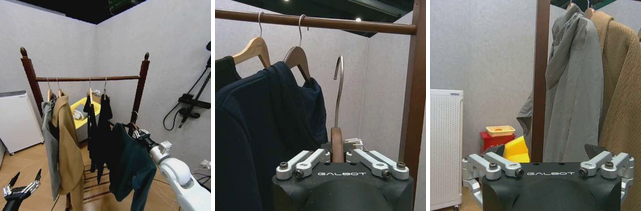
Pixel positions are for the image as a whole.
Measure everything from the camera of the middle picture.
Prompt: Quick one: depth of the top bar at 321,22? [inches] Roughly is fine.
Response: The depth is 18 inches.

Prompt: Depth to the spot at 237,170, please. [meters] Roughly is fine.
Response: Somewhere near 0.23 meters.

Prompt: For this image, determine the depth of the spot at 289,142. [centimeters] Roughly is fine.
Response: It's roughly 37 centimeters from the lens.

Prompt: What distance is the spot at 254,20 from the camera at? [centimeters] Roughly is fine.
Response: Roughly 46 centimeters.

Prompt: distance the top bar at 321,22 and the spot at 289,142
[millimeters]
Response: Roughly 309 millimeters.

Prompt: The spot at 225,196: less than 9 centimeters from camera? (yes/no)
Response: No.

